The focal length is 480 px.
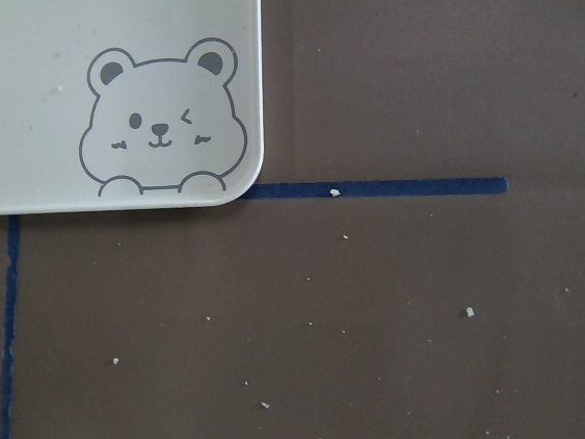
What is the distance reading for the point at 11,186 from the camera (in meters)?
0.330

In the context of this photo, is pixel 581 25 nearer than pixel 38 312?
Yes

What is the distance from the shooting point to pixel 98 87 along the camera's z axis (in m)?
0.325

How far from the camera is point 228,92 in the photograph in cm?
31.2

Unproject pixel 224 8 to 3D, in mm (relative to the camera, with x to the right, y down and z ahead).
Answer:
(-44, -139, 316)

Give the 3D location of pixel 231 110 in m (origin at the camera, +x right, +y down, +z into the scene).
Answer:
(-0.040, -0.070, 0.311)

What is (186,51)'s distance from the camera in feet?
1.042

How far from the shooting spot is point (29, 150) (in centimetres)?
33.0

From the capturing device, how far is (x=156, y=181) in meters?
0.315

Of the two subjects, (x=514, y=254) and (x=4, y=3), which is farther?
(x=4, y=3)

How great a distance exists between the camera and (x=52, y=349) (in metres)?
0.320

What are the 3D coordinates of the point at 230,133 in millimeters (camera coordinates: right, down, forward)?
(-40, -56, 310)

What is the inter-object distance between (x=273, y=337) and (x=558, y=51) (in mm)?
241

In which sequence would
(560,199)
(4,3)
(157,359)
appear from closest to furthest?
(560,199) → (157,359) → (4,3)

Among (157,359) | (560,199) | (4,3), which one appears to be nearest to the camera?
(560,199)

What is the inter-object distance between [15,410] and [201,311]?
14.8cm

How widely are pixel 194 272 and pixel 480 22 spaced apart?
0.235m

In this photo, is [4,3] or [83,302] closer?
[83,302]

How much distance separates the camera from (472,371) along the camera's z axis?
0.282 m

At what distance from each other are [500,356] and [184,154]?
22.9 cm

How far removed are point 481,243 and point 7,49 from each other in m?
0.346

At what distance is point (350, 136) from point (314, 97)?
0.114 ft

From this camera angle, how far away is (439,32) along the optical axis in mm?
296
